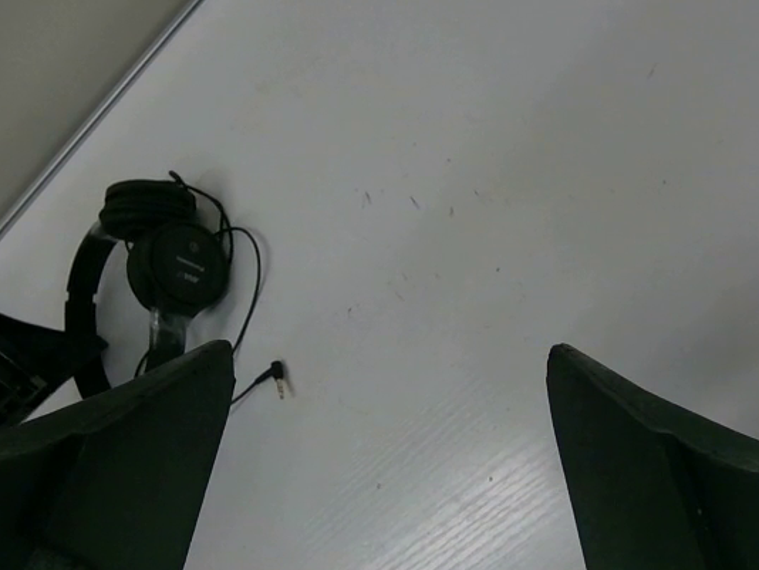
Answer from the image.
viewer distance to the earcup @ column 176, row 267 (mm): 391
the earcup @ column 176, row 267 side relative to gripper (left/right): left
